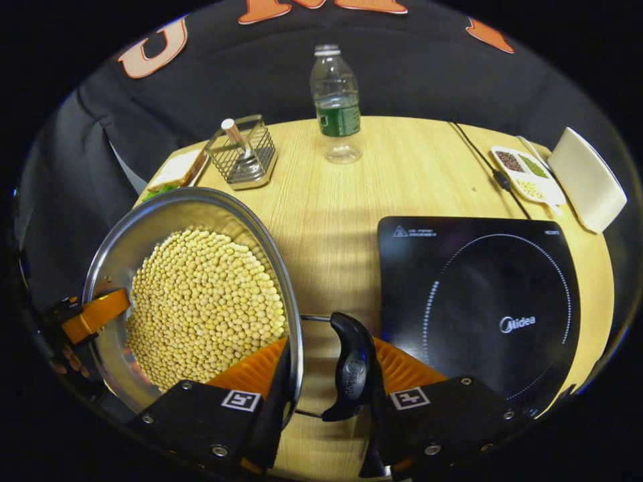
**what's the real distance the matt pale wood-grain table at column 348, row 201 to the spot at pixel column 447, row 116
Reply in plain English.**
Best guess: 16.4 inches.

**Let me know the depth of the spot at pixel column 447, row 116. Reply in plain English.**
Approximately 14.8 inches.

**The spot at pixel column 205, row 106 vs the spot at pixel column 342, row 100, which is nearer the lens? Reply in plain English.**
The spot at pixel column 342, row 100 is nearer.

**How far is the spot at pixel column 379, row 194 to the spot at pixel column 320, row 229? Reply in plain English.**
Somewhere around 3.7 inches.

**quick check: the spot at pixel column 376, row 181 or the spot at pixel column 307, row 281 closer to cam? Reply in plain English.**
The spot at pixel column 307, row 281, by the look of it.

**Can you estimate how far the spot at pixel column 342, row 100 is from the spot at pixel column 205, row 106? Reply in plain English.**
Close to 18.1 inches.

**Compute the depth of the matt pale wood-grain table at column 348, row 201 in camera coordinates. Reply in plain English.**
Somewhere near 10.4 inches.

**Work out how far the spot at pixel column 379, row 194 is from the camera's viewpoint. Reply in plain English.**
Close to 10.4 inches.

